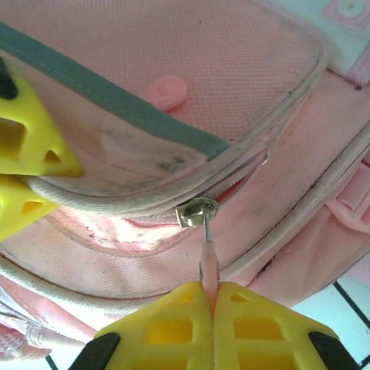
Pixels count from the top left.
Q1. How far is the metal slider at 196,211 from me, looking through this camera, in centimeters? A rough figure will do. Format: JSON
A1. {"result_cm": 10}

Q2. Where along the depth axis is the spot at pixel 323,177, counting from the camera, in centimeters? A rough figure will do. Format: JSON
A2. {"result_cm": 13}

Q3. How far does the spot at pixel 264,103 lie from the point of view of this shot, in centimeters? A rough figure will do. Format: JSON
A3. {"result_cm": 12}

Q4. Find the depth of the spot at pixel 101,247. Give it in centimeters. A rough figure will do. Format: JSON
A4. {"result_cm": 12}

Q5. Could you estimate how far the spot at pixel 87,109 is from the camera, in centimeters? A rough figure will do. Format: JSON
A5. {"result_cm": 11}

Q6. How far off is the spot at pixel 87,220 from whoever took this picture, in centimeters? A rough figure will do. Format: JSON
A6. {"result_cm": 11}

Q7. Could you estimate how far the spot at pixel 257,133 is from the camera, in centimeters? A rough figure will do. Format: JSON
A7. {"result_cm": 11}

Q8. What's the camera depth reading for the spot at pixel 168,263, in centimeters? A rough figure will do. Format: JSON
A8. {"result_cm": 12}

